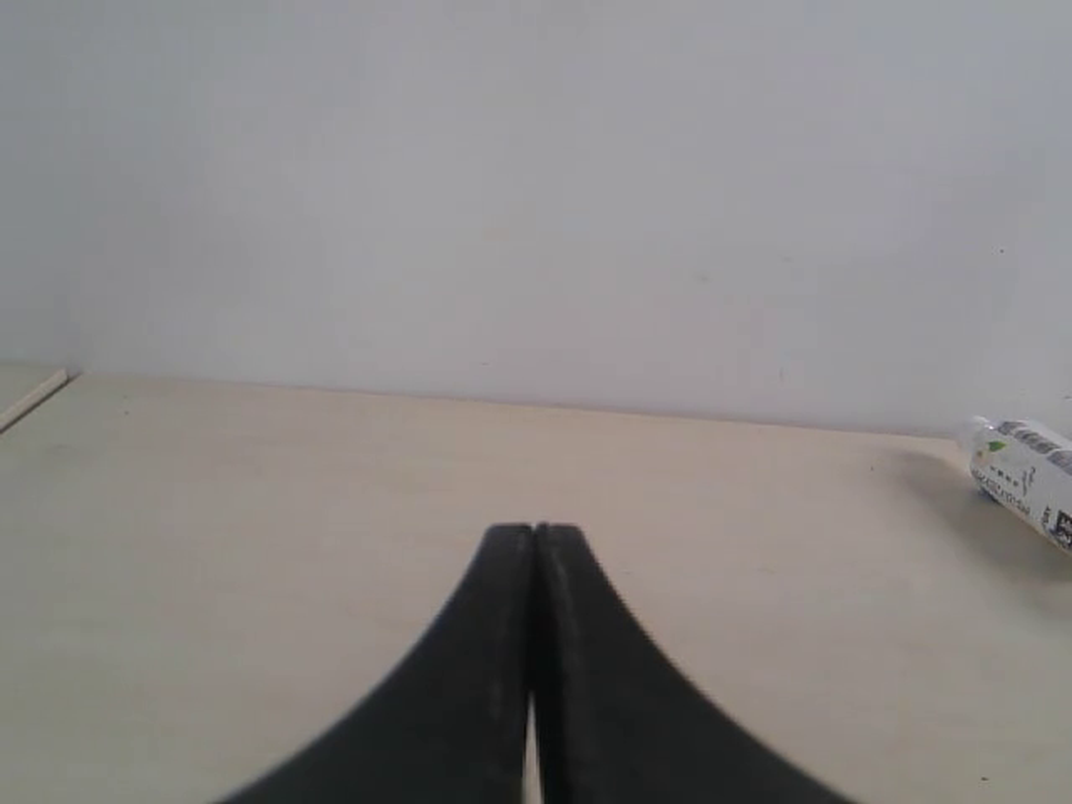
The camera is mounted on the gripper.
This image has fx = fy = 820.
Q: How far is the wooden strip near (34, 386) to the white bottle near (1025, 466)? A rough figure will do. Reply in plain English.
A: Close to 76 centimeters.
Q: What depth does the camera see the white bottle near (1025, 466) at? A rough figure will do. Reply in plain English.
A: It's 57 centimeters away.
